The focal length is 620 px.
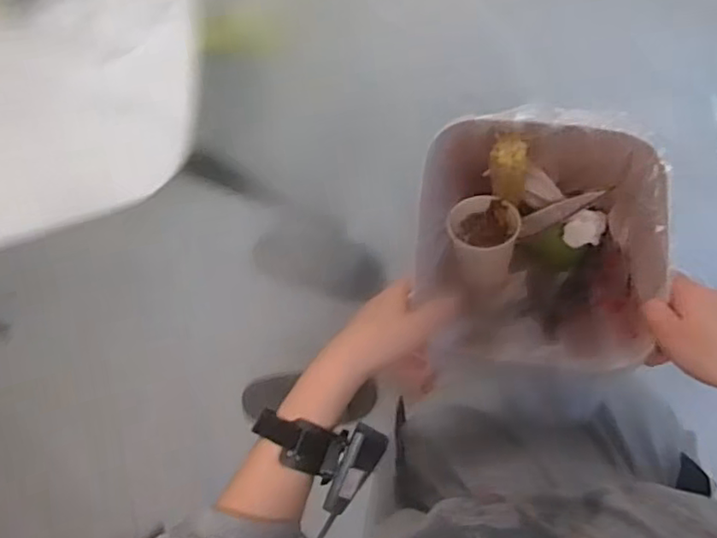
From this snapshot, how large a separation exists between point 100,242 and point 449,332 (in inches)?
45.93

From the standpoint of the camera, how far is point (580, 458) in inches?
19.68

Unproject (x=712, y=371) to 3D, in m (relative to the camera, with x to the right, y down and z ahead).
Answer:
(0.258, 0.075, 0.449)

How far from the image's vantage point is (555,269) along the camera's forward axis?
69.7 cm

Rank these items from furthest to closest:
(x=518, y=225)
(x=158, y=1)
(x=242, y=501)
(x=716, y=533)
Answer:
(x=158, y=1) > (x=518, y=225) > (x=242, y=501) > (x=716, y=533)

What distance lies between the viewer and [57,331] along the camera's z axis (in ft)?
5.060

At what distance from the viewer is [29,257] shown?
1.462 metres

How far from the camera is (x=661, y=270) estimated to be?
501 mm

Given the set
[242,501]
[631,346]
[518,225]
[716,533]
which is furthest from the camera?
[518,225]

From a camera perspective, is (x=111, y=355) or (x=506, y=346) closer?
(x=506, y=346)

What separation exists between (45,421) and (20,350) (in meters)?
0.192

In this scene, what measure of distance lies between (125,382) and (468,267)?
4.029 ft

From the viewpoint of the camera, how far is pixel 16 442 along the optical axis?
5.136ft

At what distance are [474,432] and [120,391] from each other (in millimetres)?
1239

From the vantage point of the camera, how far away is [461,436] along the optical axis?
57.4cm

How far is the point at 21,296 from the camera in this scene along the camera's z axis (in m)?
1.500

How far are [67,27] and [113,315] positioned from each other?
1012mm

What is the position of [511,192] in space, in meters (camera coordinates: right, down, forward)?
(0.148, -0.074, 0.600)

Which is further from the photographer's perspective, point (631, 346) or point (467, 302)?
point (467, 302)

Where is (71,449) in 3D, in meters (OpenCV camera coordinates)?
(-0.711, 0.448, 1.544)

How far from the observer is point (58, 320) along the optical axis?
1543mm

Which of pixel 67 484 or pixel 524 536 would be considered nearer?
pixel 524 536

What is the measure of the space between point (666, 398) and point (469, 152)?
0.429 metres
